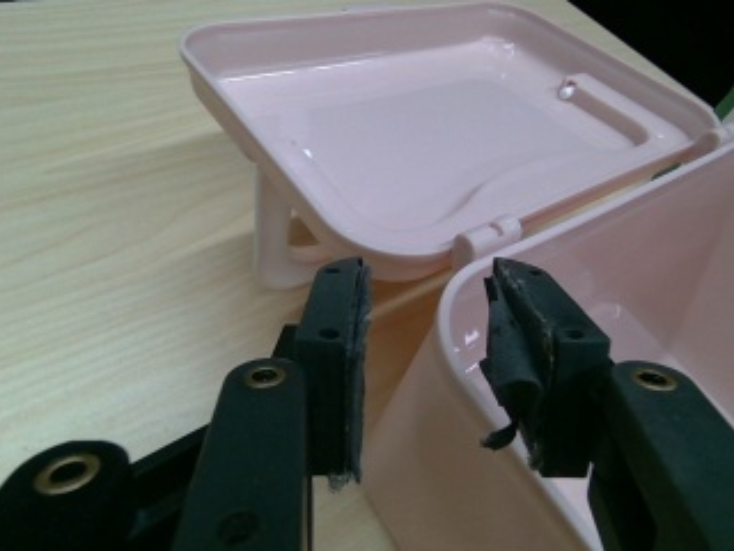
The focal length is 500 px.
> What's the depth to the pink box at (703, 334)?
The pink box at (703, 334) sits about 0.272 m away.
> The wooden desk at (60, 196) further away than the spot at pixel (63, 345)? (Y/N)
Y
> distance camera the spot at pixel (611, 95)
0.264 m or so.
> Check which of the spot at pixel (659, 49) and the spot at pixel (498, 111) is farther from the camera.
The more distant is the spot at pixel (659, 49).
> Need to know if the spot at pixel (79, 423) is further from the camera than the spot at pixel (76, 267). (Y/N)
N
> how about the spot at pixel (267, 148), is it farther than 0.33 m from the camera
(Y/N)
N
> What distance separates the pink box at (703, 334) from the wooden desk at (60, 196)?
Approximately 0.364 m.
